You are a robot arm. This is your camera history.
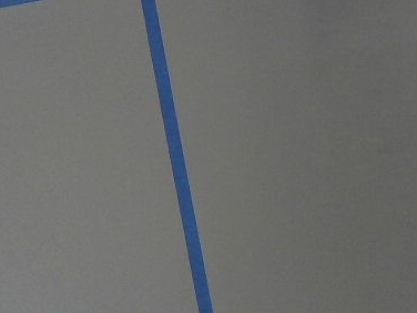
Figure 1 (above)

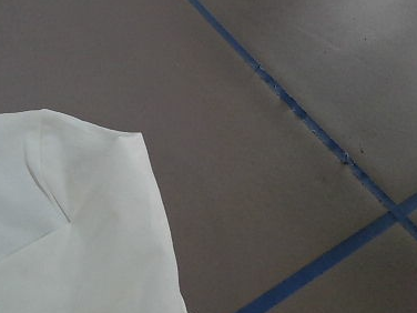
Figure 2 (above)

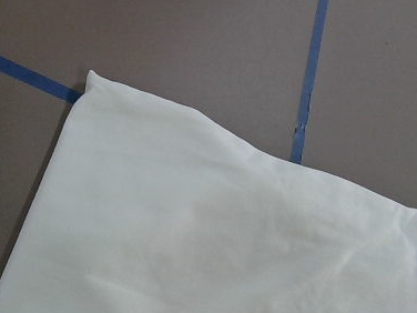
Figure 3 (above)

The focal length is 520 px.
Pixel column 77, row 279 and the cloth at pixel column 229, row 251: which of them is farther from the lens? The cloth at pixel column 229, row 251.
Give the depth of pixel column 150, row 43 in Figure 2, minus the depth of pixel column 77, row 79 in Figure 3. 12.0 cm.
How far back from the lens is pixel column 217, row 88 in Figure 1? 36.9 cm.
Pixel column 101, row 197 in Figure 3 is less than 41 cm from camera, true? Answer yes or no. Yes.
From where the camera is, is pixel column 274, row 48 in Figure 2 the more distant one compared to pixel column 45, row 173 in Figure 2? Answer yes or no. Yes.
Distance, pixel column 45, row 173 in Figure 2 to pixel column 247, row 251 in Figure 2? 14.9 cm.
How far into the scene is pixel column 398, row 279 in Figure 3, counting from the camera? 41.2 cm.
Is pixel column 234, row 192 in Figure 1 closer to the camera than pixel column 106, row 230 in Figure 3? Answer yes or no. No.
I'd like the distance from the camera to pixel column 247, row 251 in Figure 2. 35.7 cm.
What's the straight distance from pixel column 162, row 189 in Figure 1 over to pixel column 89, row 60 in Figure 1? 10.6 cm.
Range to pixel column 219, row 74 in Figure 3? 39.8 cm.
